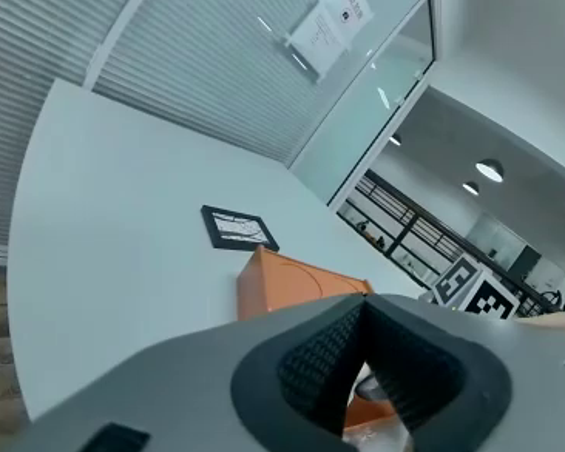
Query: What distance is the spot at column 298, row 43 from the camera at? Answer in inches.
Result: 32.6 inches.
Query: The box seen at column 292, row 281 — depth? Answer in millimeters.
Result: 379 millimeters.
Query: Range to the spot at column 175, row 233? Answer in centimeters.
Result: 42.7 centimeters.
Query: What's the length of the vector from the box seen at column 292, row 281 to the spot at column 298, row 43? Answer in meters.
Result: 0.967 meters.
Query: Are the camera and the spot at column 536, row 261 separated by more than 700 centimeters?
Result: Nope.
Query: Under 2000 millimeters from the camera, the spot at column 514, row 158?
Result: Nope.
